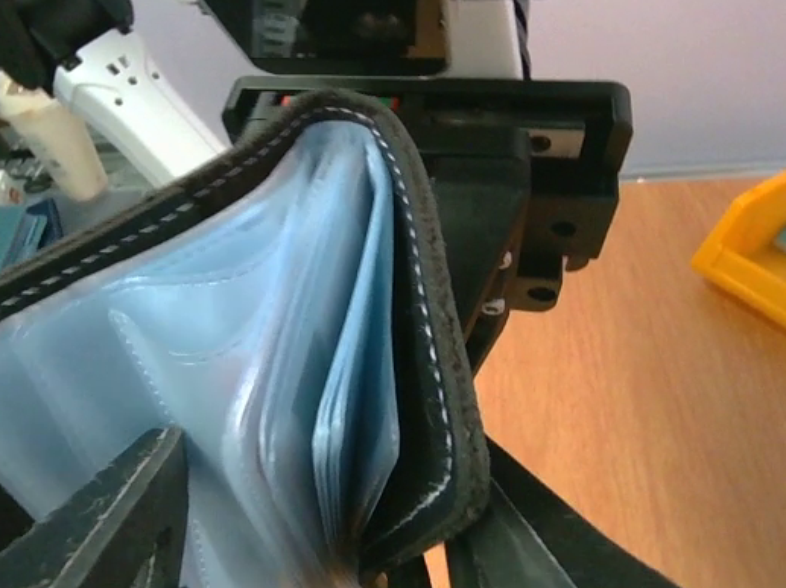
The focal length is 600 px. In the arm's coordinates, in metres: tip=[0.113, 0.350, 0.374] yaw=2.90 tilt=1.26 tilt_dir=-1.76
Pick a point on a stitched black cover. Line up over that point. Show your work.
Stitched black cover: at (429, 345)
Where the gripper would land: (314, 459)
Gap right in the image ≈ 0.019 m
Gap up in the image ≈ -0.002 m
Image right, in the arm's axes = (cos(yaw), sin(yaw)) = (cos(2.90), sin(2.90)) = (-0.971, 0.239)
Image up, in the arm's axes = (-sin(yaw), cos(yaw)) = (-0.239, -0.971)
Move = gap right × image right + gap up × image up = 0.019 × (-0.971, 0.239) + (-0.002) × (-0.239, -0.971) = (-0.018, 0.006) m
New position = tip + move = (0.113, 0.350) + (-0.018, 0.006) = (0.095, 0.356) m
Distance to move = √((-0.018)² + 0.006²) = 0.019 m
Lined up already (within 0.02 m)? 0.019 < 0.02, so yes
